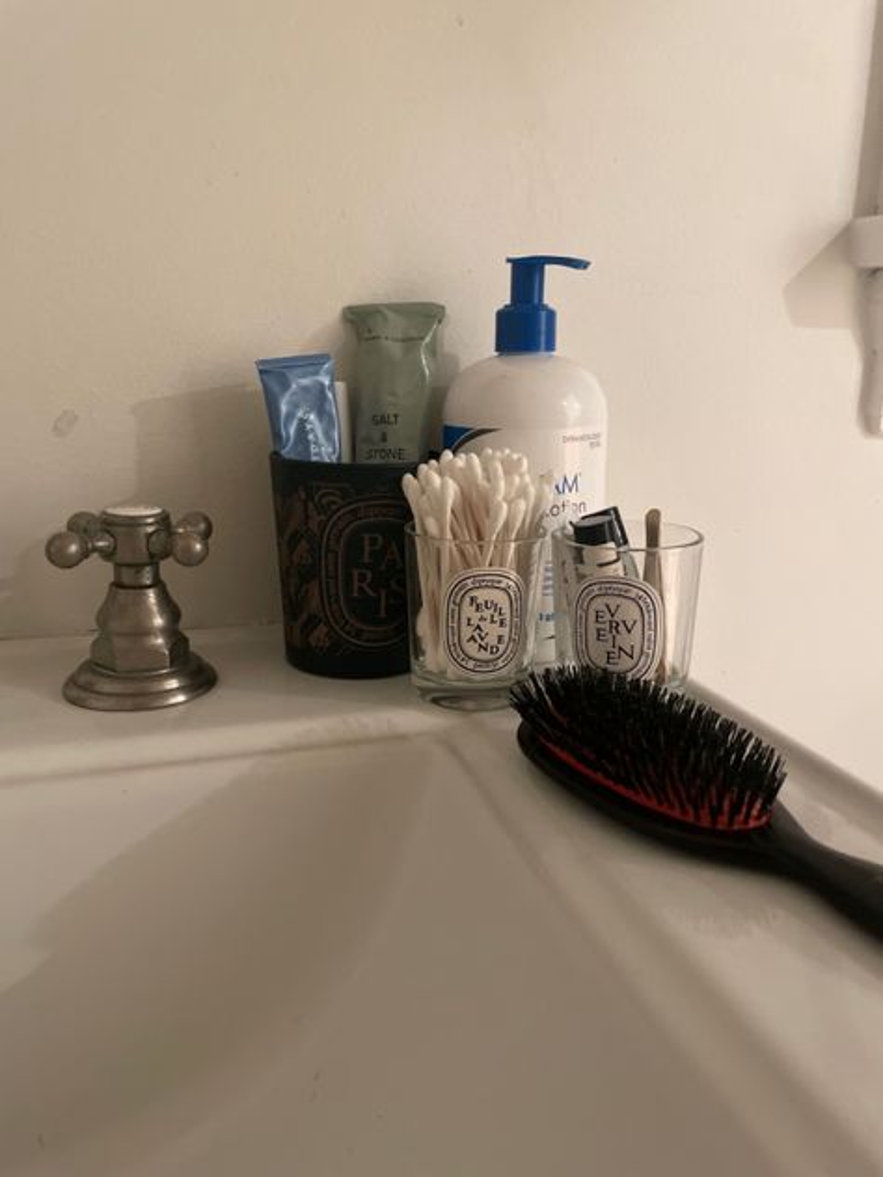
Q: I need the width of the bundle of cotton swabs. In centimetres, please. Just the number.
A: 6.1
Q: width of the glass votive holder at [472, 617]? In centimetres, please. Just the number.
A: 5.4
Q: Quick check: width of the toiletry item at [535, 408]? In centimetres, please. Just the number.
A: 7.2
Q: Where along the depth axis is the green tube, counting from the camera? In centimetres, please. Just the number.
A: 76.0
Q: What is the true length of the blue bottle cap, not its size in pixels? In centimetres, please. Just the number.
A: 4.6
Q: Give the true size of the bundle of cotton swabs along its longest axis. In centimetres, please. Just the number.
A: 9.7
Q: Measure the bundle of cotton swabs at [470, 527] to the black candle jar at [341, 567], straight line. In centimetres, please. Just the number.
A: 6.9
